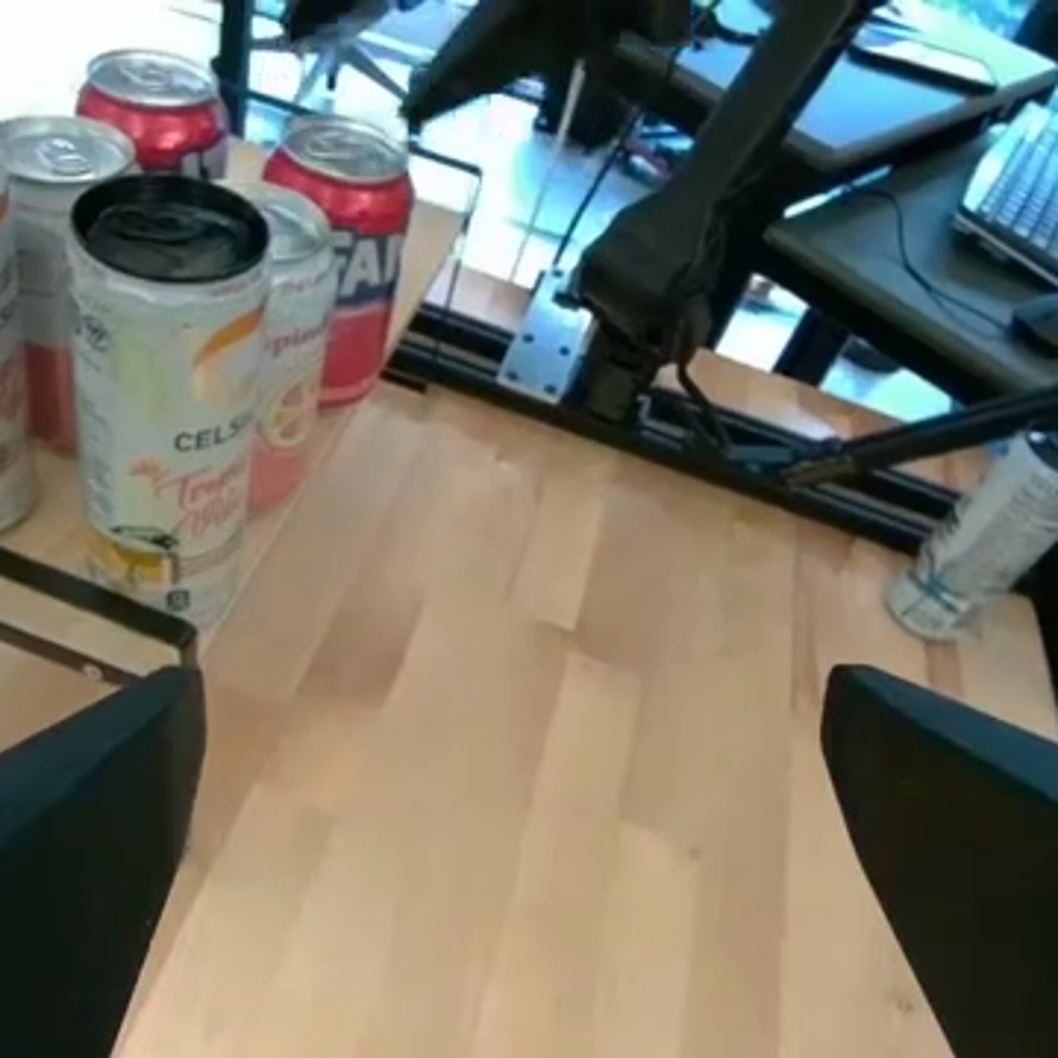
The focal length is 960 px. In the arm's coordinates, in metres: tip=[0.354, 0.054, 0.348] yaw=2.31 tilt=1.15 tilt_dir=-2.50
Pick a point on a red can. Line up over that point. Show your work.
Red can: at (339, 160)
Where the gripper would land: below the picture
Offset right in the picture ≈ -0.028 m
Offset up in the picture ≈ 0.311 m
Picture right, in the arm's axes = (cos(yaw), sin(yaw)) = (cos(2.31), sin(2.31)) = (-0.674, 0.739)
Picture up, in the arm's axes = (-sin(yaw), cos(yaw)) = (-0.739, -0.674)
Move = offset right · picture right + offset up · picture up = -0.028 · (-0.674, 0.739) + 0.311 · (-0.739, -0.674) = (-0.211, -0.230) m
New position = tip + move = (0.354, 0.054) + (-0.211, -0.230) = (0.143, -0.176) m
Length of the move = √((-0.211)² + (-0.230)²) = 0.312 m
Already lined up (within 0.02 m)? 0.312 ≥ 0.02, so no
